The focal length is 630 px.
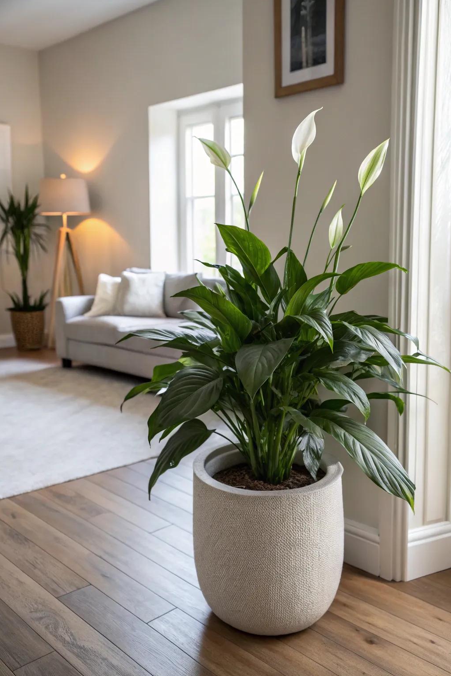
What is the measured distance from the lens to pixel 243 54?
2.36 m

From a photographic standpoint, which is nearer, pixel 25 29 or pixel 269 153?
pixel 269 153

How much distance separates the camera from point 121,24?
5.81 meters

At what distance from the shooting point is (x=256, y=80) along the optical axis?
92.9 inches

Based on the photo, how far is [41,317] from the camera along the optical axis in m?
6.54

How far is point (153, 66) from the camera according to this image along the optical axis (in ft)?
18.2

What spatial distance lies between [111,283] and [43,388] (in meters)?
1.26

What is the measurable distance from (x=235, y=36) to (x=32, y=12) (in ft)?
6.89

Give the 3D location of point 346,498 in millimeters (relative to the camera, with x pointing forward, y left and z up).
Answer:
(2213, -427, -566)

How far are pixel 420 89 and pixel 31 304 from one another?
5.80 meters

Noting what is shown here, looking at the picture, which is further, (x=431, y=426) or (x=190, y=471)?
(x=190, y=471)

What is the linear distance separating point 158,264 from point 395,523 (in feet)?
13.8

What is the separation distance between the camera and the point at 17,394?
465 centimetres

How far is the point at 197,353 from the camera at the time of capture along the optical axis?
177 cm

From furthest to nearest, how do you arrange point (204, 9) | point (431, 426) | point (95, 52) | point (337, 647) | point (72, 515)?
point (95, 52)
point (204, 9)
point (72, 515)
point (431, 426)
point (337, 647)

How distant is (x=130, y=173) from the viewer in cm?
596

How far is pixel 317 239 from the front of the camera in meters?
2.23

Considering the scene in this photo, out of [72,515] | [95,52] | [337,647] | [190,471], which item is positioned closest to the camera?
[337,647]

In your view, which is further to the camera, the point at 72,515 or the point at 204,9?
the point at 204,9

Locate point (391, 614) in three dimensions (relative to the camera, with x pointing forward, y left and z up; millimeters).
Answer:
(1866, -493, -821)

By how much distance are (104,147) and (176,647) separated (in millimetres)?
5369

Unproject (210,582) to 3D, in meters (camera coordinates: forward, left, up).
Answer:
(1.74, 0.04, -0.68)

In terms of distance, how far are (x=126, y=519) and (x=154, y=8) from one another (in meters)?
4.65
